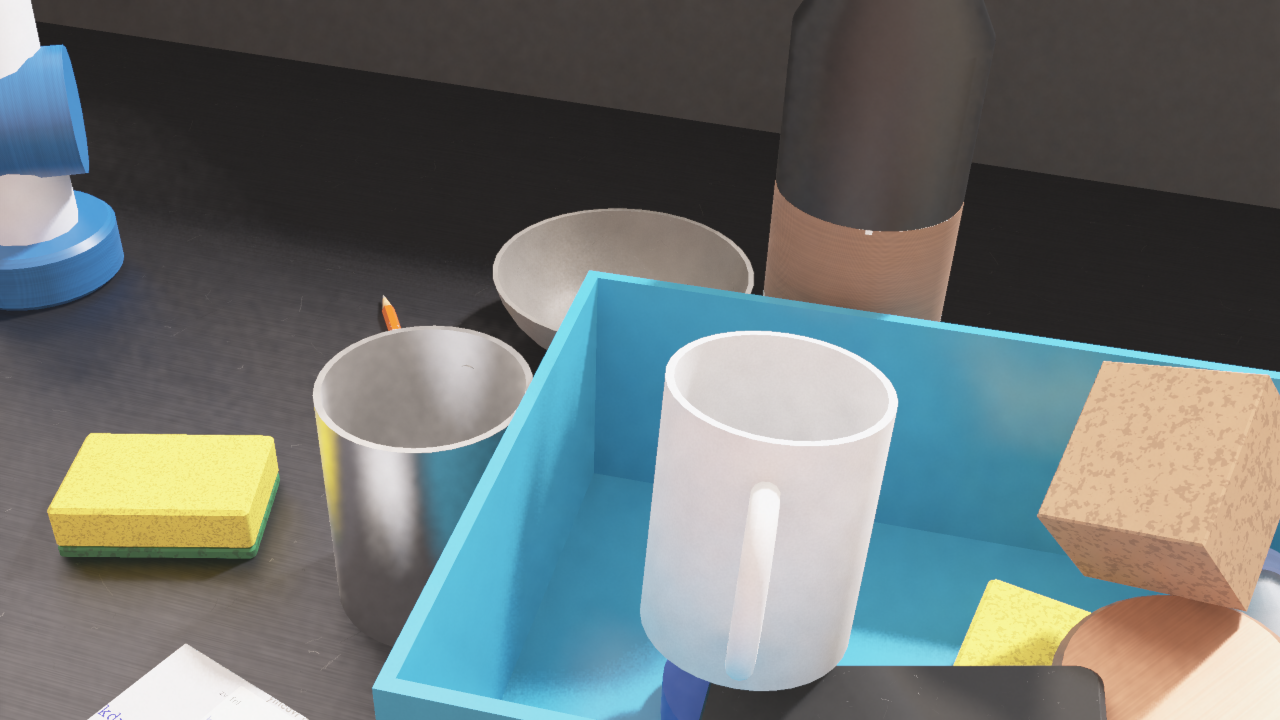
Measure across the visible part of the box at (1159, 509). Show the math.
True span: about 8.4 cm
Edges: (1142, 588), (1190, 368)
Apparent span = sqrt((1190 - 1142)^2 + (588 - 368)^2) = 225 px
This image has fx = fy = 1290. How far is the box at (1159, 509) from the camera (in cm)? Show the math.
Depth = focal length * true span / apparent span = 1290 * 8.4 / 225 = 48.2 cm
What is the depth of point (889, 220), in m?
0.567
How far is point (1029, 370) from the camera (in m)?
0.573
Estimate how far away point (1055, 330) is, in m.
0.798
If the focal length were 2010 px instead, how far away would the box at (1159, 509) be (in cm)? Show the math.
Depth = focal length * true span / apparent span = 2010 * 8.4 / 225 = 75.0 cm
